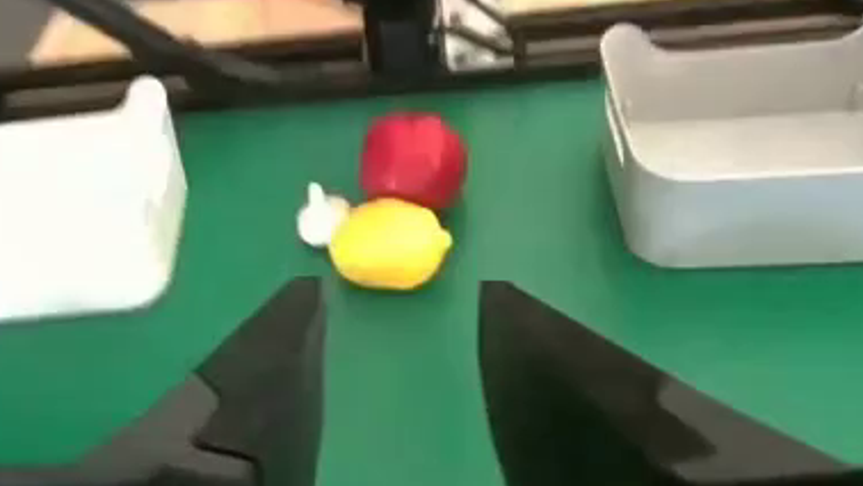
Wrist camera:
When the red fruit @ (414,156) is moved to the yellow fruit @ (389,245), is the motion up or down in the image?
down

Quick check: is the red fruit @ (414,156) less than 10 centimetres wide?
Yes

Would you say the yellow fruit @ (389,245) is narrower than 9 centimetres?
Yes

